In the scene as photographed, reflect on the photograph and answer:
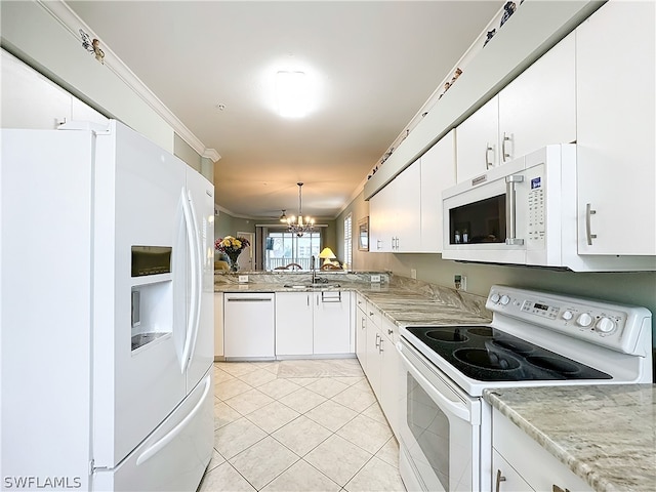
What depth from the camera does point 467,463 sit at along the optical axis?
1.02 meters

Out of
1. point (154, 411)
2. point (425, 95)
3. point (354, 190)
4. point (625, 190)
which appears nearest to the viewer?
point (625, 190)

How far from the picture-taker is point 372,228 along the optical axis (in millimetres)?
3918

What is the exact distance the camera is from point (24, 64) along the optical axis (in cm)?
112

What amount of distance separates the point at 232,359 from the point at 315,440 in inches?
74.2

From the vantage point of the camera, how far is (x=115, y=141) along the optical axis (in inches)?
37.5

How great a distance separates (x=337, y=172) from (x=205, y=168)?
2108 mm

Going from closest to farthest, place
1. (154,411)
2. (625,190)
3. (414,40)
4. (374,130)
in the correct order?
(625,190), (154,411), (414,40), (374,130)

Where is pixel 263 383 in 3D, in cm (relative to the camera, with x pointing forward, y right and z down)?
(309, -65, 139)

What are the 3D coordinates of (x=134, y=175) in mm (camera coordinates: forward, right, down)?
(1040, -656, -238)

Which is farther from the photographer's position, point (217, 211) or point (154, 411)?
point (217, 211)

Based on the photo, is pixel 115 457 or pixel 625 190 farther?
pixel 115 457

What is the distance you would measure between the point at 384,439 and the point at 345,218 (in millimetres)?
6522

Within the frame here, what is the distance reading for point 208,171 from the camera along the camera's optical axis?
13.1ft

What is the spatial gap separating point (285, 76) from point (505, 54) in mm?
1481

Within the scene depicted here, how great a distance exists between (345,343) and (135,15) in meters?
3.46

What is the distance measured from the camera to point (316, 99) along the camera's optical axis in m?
2.60

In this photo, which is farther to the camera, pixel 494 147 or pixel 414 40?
pixel 414 40

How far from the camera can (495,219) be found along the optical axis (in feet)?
4.22

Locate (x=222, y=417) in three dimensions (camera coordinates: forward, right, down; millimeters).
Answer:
(2438, -836, 1366)

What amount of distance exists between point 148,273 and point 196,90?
1.93 m

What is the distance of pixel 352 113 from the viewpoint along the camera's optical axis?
2854mm

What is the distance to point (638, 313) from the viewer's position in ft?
3.17
